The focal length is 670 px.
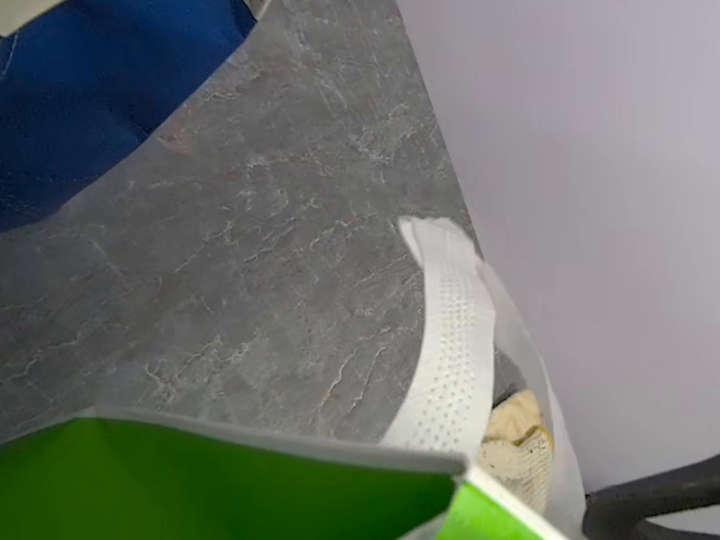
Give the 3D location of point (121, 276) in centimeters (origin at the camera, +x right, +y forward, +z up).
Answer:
(-12.2, 37.6, -0.5)

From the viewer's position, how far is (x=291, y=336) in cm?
44.6

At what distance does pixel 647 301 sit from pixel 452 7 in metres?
0.349

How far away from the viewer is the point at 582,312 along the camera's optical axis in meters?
0.683

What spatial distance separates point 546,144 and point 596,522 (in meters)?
0.568

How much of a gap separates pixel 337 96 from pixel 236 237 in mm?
175

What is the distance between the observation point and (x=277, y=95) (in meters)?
0.507

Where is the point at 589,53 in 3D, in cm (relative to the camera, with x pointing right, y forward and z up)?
(22.4, 63.3, 19.4)

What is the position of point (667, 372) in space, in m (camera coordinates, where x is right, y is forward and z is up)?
(0.314, 0.639, -0.098)

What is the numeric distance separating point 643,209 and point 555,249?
0.100m

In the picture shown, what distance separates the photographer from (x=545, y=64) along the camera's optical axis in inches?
25.99

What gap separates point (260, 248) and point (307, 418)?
10.8cm

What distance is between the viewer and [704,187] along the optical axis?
58.9cm

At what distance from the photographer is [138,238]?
39.0 centimetres

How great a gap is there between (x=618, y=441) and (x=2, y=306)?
0.586 meters

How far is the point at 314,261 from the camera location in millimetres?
483

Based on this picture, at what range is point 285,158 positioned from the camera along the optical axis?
49.4 centimetres

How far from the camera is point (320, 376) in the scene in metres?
0.454
